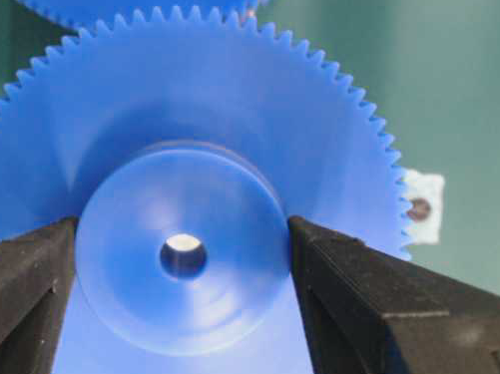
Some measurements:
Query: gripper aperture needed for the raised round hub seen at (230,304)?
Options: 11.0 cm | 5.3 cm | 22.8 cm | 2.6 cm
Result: 5.3 cm
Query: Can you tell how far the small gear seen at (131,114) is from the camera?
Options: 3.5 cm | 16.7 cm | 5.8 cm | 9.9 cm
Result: 16.7 cm
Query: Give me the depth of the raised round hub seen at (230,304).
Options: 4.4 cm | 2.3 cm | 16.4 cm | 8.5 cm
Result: 16.4 cm
